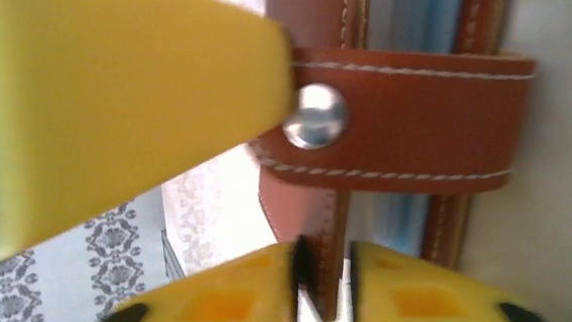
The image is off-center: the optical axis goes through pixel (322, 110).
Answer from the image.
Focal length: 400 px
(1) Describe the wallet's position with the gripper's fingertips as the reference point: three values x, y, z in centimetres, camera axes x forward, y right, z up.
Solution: -3.1, 1.7, 3.2
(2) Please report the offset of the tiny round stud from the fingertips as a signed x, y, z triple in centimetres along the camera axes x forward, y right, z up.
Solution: -3.3, -0.1, 3.4
